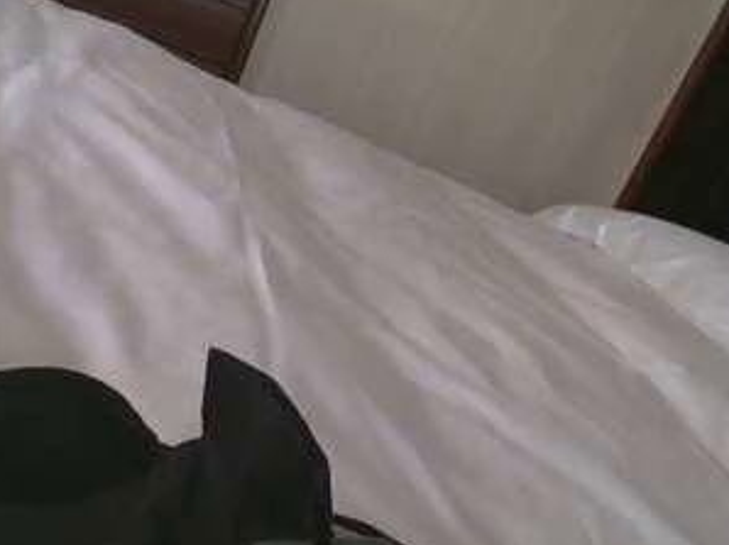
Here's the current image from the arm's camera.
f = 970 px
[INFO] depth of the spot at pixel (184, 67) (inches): 52.3
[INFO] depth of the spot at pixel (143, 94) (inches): 39.4
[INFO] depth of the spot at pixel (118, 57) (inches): 45.7
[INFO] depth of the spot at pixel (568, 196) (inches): 150.5
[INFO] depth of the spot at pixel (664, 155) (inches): 146.0
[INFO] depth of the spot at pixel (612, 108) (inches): 147.2
